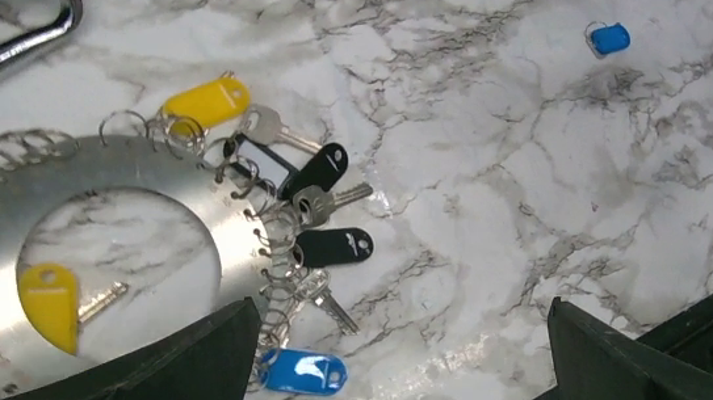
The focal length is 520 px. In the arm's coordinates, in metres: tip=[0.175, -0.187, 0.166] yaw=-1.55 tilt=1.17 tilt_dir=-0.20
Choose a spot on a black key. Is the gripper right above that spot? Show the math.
Black key: at (345, 245)
Going straight down, the gripper lands at: (288, 344)
Gap right in the image: about 0.029 m
Gap up in the image: about 0.057 m
Image right, in the arm's axes = (cos(yaw), sin(yaw)) = (cos(-1.55), sin(-1.55)) = (0.021, -1.000)
Image up, in the arm's axes = (-sin(yaw), cos(yaw)) = (1.000, 0.021)
Move = gap right * image right + gap up * image up = 0.029 * (0.021, -1.000) + 0.057 * (1.000, 0.021) = (0.058, -0.028) m
New position = tip + move = (0.175, -0.187) + (0.058, -0.028) = (0.233, -0.215) m
Length of the move = sqrt(0.058^2 + (-0.028)^2) = 0.064 m
Lined up (within 0.02 m)? 0.064 >= 0.02, so no
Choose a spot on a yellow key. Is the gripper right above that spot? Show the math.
Yellow key: at (47, 287)
Going straight down, the gripper lands at: (288, 344)
Gap right in the image: about -0.112 m
Gap up in the image: about 0.022 m
Image right, in the arm's axes = (cos(yaw), sin(yaw)) = (cos(-1.55), sin(-1.55)) = (0.021, -1.000)
Image up, in the arm's axes = (-sin(yaw), cos(yaw)) = (1.000, 0.021)
Move = gap right * image right + gap up * image up = -0.112 * (0.021, -1.000) + 0.022 * (1.000, 0.021) = (0.020, 0.112) m
New position = tip + move = (0.175, -0.187) + (0.020, 0.112) = (0.195, -0.075) m
Length of the move = sqrt(0.020^2 + 0.112^2) = 0.114 m
Lined up (within 0.02 m)? 0.114 >= 0.02, so no
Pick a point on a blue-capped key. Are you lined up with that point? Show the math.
Blue-capped key: at (296, 370)
Going straight down, the gripper lands at: (288, 344)
Gap right in the image: about 0.005 m
Gap up in the image: about -0.014 m
Image right, in the arm's axes = (cos(yaw), sin(yaw)) = (cos(-1.55), sin(-1.55)) = (0.021, -1.000)
Image up, in the arm's axes = (-sin(yaw), cos(yaw)) = (1.000, 0.021)
Move = gap right * image right + gap up * image up = 0.005 * (0.021, -1.000) + (-0.014) * (1.000, 0.021) = (-0.014, -0.005) m
New position = tip + move = (0.175, -0.187) + (-0.014, -0.005) = (0.161, -0.192) m
Length of the move = sqrt((-0.014)^2 + (-0.005)^2) = 0.015 m
Lined up (within 0.02 m)? 0.015 < 0.02, so yes
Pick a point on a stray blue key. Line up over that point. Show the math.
Stray blue key: at (608, 40)
Going straight down, the gripper lands at: (288, 344)
Gap right in the image: about 0.257 m
Gap up in the image: about 0.265 m
Image right, in the arm's axes = (cos(yaw), sin(yaw)) = (cos(-1.55), sin(-1.55)) = (0.021, -1.000)
Image up, in the arm's axes = (-sin(yaw), cos(yaw)) = (1.000, 0.021)
Move = gap right * image right + gap up * image up = 0.257 * (0.021, -1.000) + 0.265 * (1.000, 0.021) = (0.270, -0.251) m
New position = tip + move = (0.175, -0.187) + (0.270, -0.251) = (0.445, -0.438) m
Length of the move = sqrt(0.270^2 + (-0.251)^2) = 0.369 m
Lined up before the move (within 0.02 m)? 0.369 >= 0.02, so no
